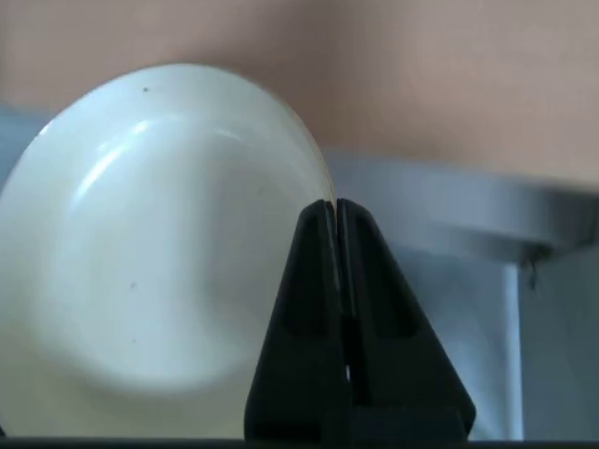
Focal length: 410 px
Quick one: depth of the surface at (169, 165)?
The camera is separated from the surface at (169, 165) by 0.18 m.

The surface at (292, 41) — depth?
Relative to the camera, the surface at (292, 41) sits at a depth of 0.22 m.

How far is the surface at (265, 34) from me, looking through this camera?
The estimated depth of the surface at (265, 34) from the camera is 0.22 m.

